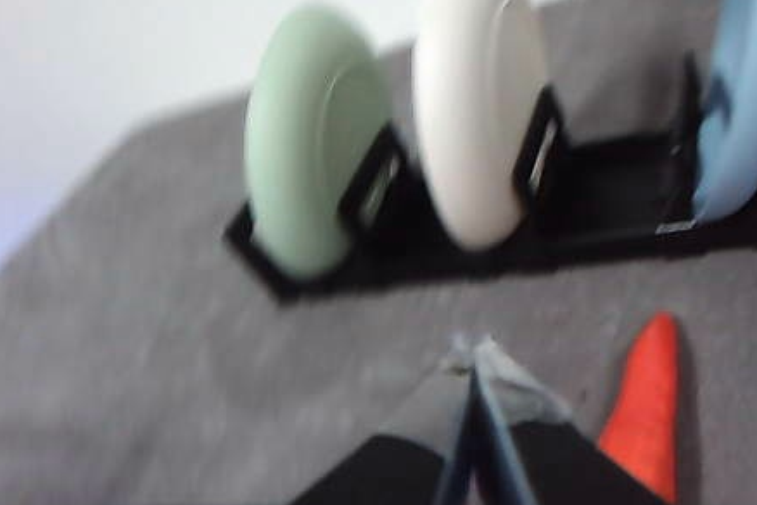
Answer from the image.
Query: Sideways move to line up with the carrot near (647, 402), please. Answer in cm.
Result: I'd say 8 cm to the right.
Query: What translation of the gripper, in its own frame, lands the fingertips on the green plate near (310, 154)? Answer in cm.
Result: In the end effector's own frame, reaching the green plate near (310, 154) takes a move of 10 cm to the left, 7 cm down and 35 cm forward.
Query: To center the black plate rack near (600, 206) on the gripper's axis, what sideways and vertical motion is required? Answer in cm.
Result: The gripper should go 9 cm to the right and 11 cm down.
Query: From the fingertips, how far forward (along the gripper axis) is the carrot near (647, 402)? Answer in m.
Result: Roughly 0.19 m ahead of the tips.
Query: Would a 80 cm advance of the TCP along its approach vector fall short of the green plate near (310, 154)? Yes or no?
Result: no
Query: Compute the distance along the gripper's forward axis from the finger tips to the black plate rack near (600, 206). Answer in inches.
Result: 15 in in the pointing direction.
